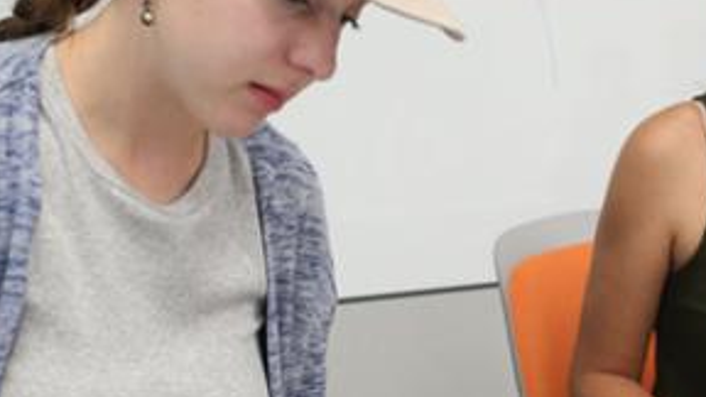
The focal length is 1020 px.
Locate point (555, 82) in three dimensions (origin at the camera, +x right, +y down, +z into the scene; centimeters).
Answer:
(44, -25, 220)

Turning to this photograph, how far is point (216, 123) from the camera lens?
0.88 m

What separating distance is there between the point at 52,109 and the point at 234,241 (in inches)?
8.4

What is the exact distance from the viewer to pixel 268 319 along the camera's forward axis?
3.35 feet

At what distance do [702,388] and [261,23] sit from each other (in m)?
0.82

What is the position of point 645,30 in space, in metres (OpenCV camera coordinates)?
(0.66, -0.37, 2.28)

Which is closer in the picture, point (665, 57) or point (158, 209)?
point (158, 209)

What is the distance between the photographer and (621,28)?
226 centimetres

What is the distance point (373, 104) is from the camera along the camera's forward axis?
203 centimetres

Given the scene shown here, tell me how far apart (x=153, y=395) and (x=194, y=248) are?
15 cm

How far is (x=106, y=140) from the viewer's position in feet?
3.06

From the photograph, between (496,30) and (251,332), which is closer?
(251,332)

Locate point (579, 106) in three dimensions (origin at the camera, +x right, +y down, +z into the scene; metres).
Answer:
(0.50, -0.20, 2.23)

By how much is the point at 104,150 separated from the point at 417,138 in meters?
1.19

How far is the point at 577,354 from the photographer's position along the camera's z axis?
4.33ft

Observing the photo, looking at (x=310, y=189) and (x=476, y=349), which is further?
(x=476, y=349)

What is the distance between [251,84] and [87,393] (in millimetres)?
295

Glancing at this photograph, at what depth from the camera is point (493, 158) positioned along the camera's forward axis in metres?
2.15

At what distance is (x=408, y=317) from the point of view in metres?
2.08

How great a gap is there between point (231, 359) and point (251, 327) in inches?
2.1

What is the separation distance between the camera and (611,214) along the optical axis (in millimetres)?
1338
